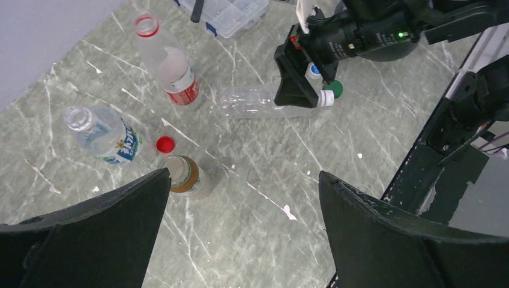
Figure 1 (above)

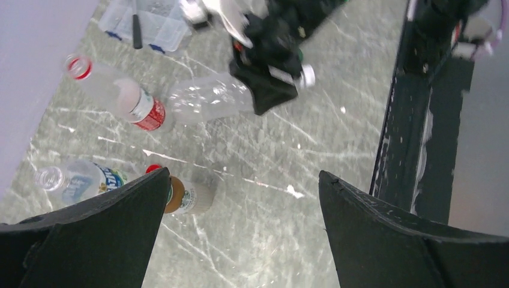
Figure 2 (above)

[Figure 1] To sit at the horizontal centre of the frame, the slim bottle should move right.
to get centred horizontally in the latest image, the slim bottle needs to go right.
